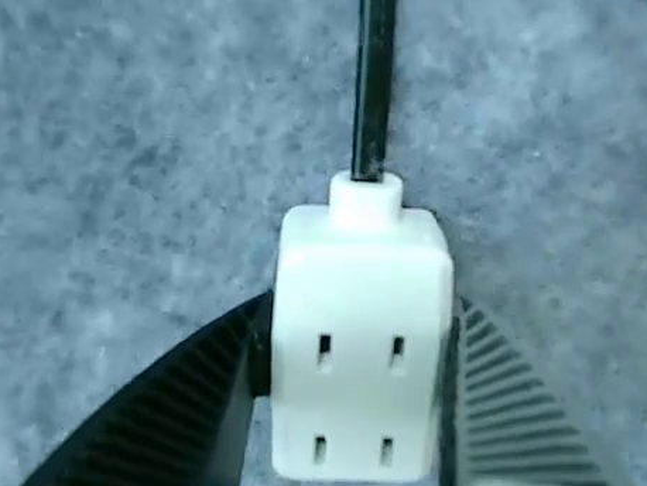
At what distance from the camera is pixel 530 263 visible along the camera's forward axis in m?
0.119

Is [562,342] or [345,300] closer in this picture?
[345,300]

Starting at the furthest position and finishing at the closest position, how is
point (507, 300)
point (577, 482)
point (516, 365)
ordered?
point (507, 300) → point (516, 365) → point (577, 482)

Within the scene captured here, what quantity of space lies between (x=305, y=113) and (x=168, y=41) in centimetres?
2.3

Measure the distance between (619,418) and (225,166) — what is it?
0.105 meters

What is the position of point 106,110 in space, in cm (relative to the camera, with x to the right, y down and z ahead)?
(-3.3, -2.0, 9.7)

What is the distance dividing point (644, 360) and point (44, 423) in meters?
0.125

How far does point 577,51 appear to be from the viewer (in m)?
0.097

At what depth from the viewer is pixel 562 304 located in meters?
0.125

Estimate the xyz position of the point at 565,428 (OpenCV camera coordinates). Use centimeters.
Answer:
(3.3, 2.5, 8.8)

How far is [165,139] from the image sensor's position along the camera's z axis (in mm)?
100

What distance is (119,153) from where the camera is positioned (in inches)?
3.96

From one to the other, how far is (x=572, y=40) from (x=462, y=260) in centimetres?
4.2

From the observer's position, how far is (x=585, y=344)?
131mm

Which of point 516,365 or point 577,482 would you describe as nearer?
point 577,482

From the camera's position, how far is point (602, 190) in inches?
4.35

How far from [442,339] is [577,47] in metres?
0.050

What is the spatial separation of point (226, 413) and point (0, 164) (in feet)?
0.174

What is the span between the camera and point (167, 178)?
0.104 m

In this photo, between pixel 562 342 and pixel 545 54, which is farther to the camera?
pixel 562 342

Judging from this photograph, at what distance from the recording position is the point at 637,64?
3.87 inches

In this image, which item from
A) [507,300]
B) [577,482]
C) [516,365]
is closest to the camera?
[577,482]

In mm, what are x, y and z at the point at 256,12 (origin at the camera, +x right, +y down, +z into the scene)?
(-10, -33, 90)
